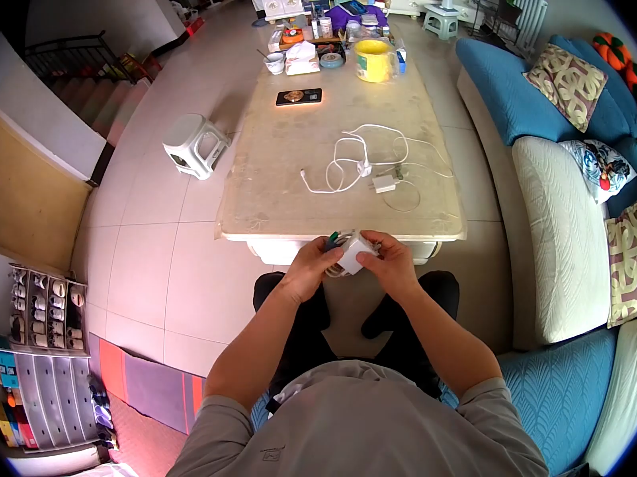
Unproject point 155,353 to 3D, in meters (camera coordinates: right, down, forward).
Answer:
(-0.875, 0.625, 1.006)

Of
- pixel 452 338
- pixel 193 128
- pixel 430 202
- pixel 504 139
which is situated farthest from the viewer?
pixel 193 128

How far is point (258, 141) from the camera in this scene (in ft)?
2.435

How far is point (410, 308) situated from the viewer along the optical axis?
354mm

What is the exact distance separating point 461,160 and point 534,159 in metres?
0.454

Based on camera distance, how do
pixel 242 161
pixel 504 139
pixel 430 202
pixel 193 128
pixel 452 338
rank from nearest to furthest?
1. pixel 452 338
2. pixel 430 202
3. pixel 242 161
4. pixel 504 139
5. pixel 193 128

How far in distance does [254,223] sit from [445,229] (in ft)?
1.665

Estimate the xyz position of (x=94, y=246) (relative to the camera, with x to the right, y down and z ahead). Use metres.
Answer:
(-1.686, 0.060, 1.279)

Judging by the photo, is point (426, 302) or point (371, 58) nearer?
point (426, 302)

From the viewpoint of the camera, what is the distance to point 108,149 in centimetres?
148.0

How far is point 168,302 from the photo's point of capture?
109.3 cm

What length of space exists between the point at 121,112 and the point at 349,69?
2289 mm

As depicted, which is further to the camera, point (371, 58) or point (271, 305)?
point (371, 58)

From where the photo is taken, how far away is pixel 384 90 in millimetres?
753

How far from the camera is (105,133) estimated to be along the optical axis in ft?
4.802

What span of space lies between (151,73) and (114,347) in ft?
9.288

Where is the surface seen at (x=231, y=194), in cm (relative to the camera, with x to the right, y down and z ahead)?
(-26.1, -13.2, 69.6)

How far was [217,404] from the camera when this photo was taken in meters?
0.262

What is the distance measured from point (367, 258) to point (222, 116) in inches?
61.45

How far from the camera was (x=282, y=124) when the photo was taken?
753 mm

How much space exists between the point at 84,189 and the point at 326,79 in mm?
2132

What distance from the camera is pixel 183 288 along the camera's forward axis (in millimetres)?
1119

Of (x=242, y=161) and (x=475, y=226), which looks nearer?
(x=242, y=161)
